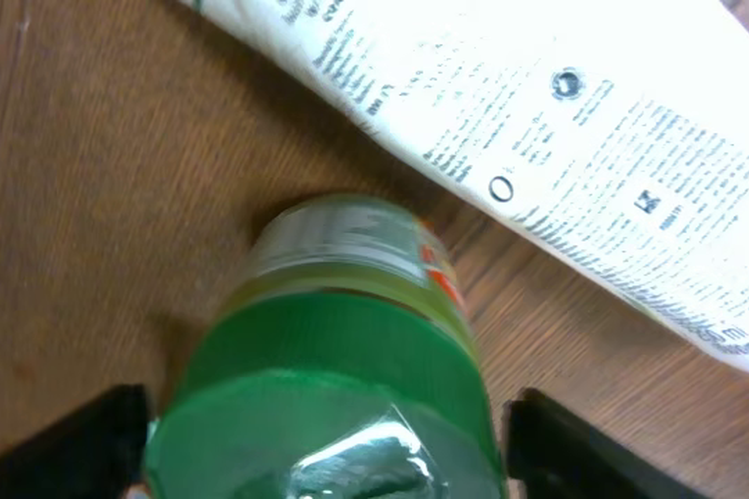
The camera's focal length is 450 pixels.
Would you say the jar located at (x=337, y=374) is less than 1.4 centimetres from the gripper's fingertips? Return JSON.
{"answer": false}
